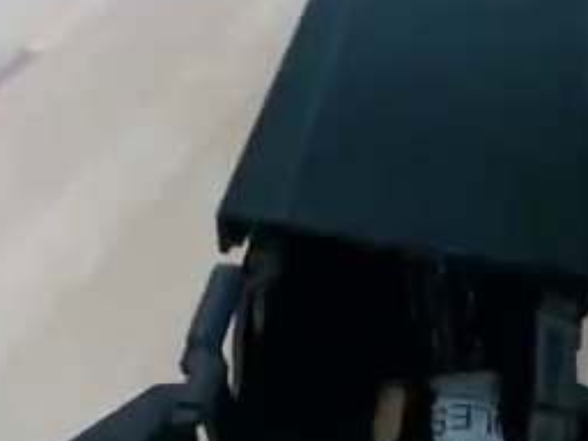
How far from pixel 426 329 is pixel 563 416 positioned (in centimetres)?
2.5

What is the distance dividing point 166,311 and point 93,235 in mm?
30

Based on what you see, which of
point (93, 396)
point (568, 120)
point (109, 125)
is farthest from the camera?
point (109, 125)

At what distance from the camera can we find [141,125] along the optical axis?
7.79 inches

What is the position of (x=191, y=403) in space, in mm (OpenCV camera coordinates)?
(-13, 23, 94)

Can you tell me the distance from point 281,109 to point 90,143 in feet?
0.307

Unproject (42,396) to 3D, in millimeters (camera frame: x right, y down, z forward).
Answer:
(-48, 34, 140)

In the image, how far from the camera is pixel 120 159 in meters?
0.189

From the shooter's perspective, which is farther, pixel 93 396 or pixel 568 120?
pixel 93 396

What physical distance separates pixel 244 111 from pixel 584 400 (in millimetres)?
129

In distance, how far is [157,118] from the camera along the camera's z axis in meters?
0.199

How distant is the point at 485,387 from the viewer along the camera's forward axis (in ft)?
0.335

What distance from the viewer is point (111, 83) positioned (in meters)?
0.210

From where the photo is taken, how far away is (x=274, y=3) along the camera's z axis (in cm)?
23.7

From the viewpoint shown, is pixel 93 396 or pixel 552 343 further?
pixel 93 396

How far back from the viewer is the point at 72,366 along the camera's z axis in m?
0.145

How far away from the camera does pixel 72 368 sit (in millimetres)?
145

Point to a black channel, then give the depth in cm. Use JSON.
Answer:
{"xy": [439, 79], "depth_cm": 11.7}
